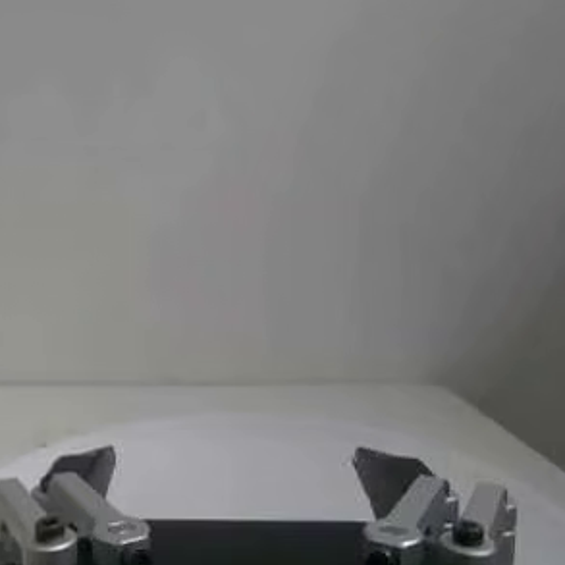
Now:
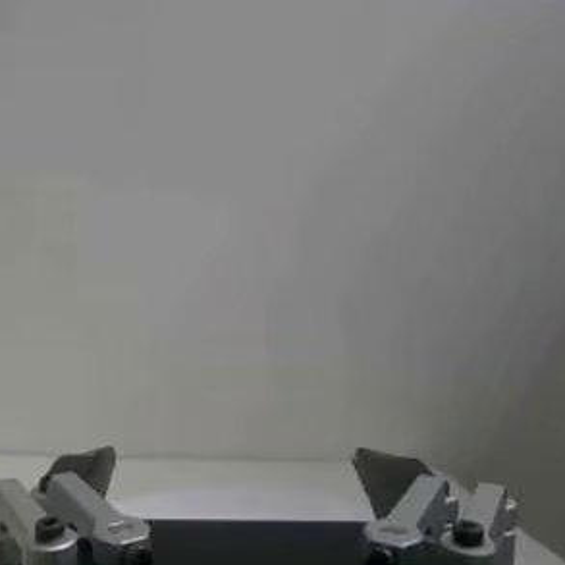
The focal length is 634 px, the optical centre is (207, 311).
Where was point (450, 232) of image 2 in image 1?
[461, 136]
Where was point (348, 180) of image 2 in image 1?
[349, 82]
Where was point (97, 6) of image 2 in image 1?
out of view
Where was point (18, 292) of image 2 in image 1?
[1, 217]
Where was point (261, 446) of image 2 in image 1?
[262, 370]
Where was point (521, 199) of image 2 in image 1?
[540, 97]
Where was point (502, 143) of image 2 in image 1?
[520, 34]
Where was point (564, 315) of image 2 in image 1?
out of view
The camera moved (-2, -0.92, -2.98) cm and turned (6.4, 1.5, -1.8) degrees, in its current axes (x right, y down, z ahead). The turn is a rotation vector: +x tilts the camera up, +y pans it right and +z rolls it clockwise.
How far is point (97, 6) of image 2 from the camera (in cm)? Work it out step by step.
In image 1: out of view, so can't triangulate
Depth by eye ≈ 59.2 cm
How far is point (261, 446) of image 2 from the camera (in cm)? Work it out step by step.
In image 1: (262, 370)
Lens distortion: small
With the camera's turn undone = (262, 370) rotated by (-6.4, -1.5, 1.8) degrees = (243, 444)
Parallax in x = 243 - 261 = -18 px
Pixels from centre = 243 - 207 = 36 px
Depth = (focal length * move right - pixels from centre * move ahead) / parallax = (634 * (-2) - 36 * (-2.98)) / (-18) = (-1268 - (-107.28)) / (-18) = -1160.72 / (-18) = 64.5 cm
